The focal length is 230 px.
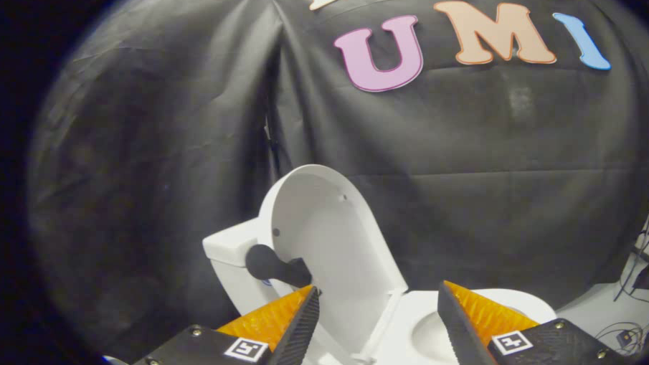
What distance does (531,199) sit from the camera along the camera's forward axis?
49.4cm

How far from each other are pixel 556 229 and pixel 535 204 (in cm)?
13.3

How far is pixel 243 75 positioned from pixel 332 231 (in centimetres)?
67.9

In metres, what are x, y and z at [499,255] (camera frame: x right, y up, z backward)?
(0.552, -0.269, -0.567)

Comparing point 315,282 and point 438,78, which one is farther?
point 438,78

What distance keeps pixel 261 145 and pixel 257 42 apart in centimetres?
49.4

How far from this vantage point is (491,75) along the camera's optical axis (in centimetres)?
50.6

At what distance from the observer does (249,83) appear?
0.733m

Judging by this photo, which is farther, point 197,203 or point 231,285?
point 197,203

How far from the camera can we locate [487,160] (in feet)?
1.862

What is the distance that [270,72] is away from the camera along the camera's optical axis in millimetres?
801

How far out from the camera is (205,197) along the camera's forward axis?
0.626 m

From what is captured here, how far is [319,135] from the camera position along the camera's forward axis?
85.8 centimetres

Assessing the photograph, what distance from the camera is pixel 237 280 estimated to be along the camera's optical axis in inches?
11.97

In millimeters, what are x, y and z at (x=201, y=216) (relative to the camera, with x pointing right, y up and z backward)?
(-364, -102, -611)

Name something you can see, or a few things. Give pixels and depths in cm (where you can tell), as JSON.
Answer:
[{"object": "white toilet", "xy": [407, 363], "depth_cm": 27.5}, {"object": "bowl", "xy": [432, 338]}, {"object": "white tank", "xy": [231, 248], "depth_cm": 28.6}, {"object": "dark rounded flush handle", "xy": [271, 266]}, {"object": "toilet lid", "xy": [332, 248], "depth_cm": 44.5}, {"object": "seat", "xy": [414, 309], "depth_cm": 44.4}]

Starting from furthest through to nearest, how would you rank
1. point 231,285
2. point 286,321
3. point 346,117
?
1. point 346,117
2. point 231,285
3. point 286,321

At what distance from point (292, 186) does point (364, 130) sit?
1.600 ft
